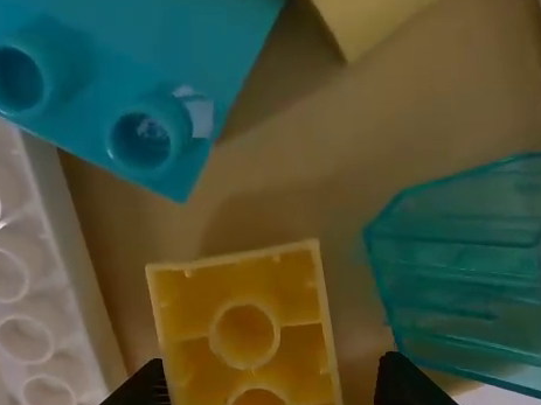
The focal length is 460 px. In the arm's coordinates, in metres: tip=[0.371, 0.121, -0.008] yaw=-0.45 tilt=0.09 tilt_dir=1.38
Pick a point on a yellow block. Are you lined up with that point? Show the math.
Yellow block: pixel (255, 370)
Where the gripper would land: (276, 382)
Error right in the image: about -0.003 m
Error up in the image: about 0.012 m
Image right, in the arm's axes = (cos(yaw), sin(yaw)) = (cos(-0.45), sin(-0.45)) = (0.900, -0.435)
Image up, in the arm's axes = (-sin(yaw), cos(yaw)) = (0.435, 0.900)
Move = error right * image right + error up * image up = -0.003 * (0.900, -0.435) + 0.012 * (0.435, 0.900) = (0.003, 0.012) m
Target = tip + move = (0.371, 0.121) + (0.003, 0.012) = (0.374, 0.133) m
Length of the move = sqrt(0.003^2 + 0.012^2) = 0.012 m
Lined up (within 0.02 m)? 0.012 < 0.02, so yes
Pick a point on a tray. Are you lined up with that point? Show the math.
Tray: pixel (358, 137)
Where the gripper would land: (276, 382)
Error right in the image: about 0.016 m
Error up in the image: about 0.048 m
Image right, in the arm's axes = (cos(yaw), sin(yaw)) = (cos(-0.45), sin(-0.45)) = (0.900, -0.435)
Image up, in the arm's axes = (-sin(yaw), cos(yaw)) = (0.435, 0.900)
Move = error right * image right + error up * image up = 0.016 * (0.900, -0.435) + 0.048 * (0.435, 0.900) = (0.035, 0.036) m
Target = tip + move = (0.371, 0.121) + (0.035, 0.036) = (0.406, 0.157) m
Length of the move = sqrt(0.035^2 + 0.036^2) = 0.050 m
Lined up (within 0.02 m)? 0.050 >= 0.02, so no
